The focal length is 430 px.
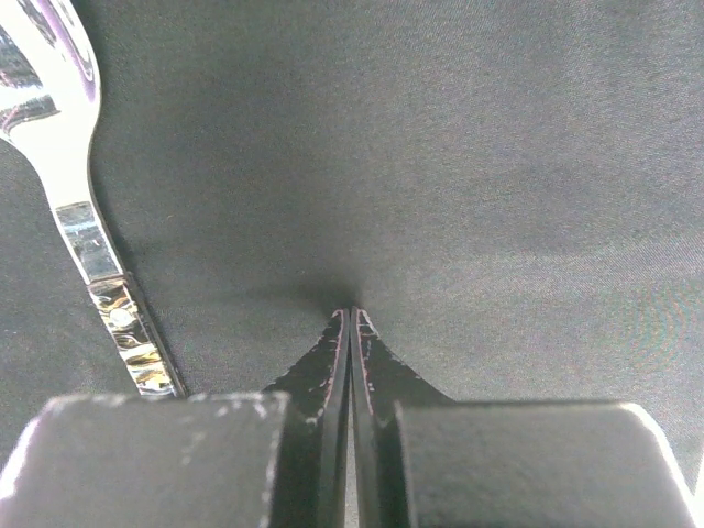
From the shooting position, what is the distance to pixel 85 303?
0.441ft

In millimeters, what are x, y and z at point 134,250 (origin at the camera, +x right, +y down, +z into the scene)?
(-66, -6, 129)

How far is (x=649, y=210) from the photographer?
0.460ft

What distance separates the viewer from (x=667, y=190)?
0.452 feet

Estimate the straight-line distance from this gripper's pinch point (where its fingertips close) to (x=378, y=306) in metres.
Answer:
0.01

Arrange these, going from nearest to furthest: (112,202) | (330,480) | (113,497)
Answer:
1. (113,497)
2. (330,480)
3. (112,202)

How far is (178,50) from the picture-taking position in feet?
0.35

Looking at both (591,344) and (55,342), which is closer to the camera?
(55,342)

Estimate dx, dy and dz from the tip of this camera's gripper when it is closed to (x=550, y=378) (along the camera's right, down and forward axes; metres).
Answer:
(0.079, 0.025, 0.018)

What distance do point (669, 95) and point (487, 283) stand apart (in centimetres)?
7.6

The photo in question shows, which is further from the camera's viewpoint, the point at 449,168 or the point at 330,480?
the point at 449,168

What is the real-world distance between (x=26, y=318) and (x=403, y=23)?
14.3cm

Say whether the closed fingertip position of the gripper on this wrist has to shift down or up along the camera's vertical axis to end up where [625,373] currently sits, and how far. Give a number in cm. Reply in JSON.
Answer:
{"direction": "down", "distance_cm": 2.4}

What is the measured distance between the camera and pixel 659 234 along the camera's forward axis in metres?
0.14

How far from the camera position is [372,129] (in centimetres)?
12.1

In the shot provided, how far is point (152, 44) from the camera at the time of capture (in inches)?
4.23

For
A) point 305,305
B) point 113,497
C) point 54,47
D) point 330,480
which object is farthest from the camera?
point 305,305

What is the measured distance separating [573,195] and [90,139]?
0.14 metres

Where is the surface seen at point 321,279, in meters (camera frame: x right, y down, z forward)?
(-0.010, 0.003, 0.140)

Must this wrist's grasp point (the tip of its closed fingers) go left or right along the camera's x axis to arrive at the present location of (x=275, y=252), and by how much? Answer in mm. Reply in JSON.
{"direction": "left", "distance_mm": 23}

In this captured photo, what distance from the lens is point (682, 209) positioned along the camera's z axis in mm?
141

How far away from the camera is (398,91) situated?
0.12 m

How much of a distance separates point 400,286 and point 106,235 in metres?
0.09

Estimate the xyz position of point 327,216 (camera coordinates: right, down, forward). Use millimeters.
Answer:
(-8, -16, 131)

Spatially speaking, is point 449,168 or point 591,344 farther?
point 591,344

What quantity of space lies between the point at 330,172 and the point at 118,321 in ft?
0.27

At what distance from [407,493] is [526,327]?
13.9 centimetres
